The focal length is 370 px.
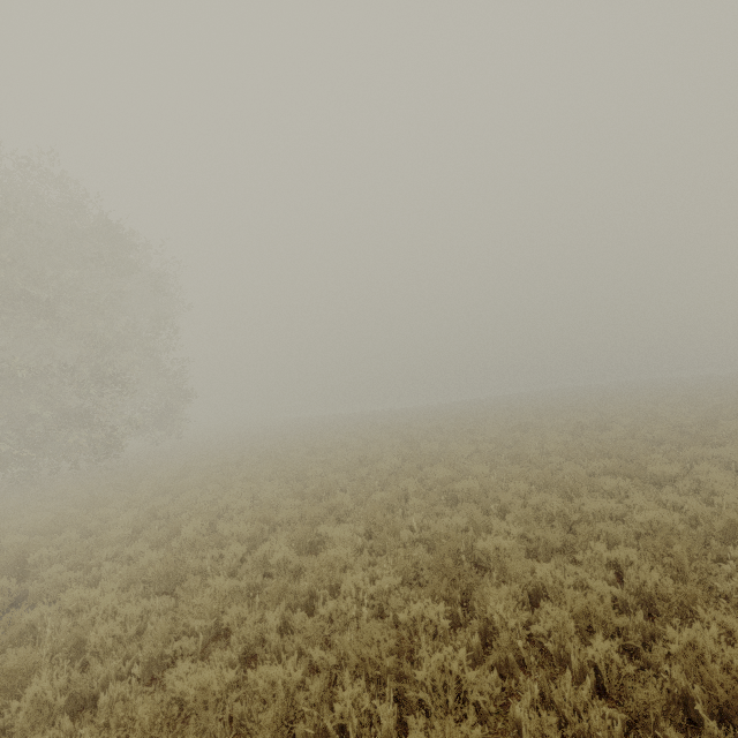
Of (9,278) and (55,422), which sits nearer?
(9,278)

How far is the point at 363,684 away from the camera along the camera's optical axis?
386cm

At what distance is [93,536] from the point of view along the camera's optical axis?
9.98 meters

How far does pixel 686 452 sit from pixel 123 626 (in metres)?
14.2

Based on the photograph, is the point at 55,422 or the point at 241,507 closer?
the point at 241,507

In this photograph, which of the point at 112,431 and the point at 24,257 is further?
the point at 112,431

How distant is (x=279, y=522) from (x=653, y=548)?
7.64m

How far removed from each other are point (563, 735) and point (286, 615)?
371 cm

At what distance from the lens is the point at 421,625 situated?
187 inches

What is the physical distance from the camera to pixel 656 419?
658 inches

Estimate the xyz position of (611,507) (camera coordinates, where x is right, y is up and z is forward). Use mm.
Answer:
(4998, -2861, 7598)

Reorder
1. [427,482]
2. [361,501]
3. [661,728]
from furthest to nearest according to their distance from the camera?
[427,482] > [361,501] > [661,728]

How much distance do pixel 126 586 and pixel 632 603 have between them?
8.59 meters

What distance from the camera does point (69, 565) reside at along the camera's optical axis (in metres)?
8.45

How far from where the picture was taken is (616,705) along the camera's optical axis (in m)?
3.78

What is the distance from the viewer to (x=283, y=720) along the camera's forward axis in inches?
139

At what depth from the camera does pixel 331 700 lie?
4.10 metres

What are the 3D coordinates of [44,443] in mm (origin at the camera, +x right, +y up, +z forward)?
(-16288, -3732, 18516)

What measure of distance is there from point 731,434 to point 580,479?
346 inches

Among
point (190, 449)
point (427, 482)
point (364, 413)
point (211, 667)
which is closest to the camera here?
point (211, 667)

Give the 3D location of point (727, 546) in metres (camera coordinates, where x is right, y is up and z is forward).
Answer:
(5.97, -2.95, 6.15)

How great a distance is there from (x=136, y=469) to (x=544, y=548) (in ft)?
72.4

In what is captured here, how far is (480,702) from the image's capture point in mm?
3646
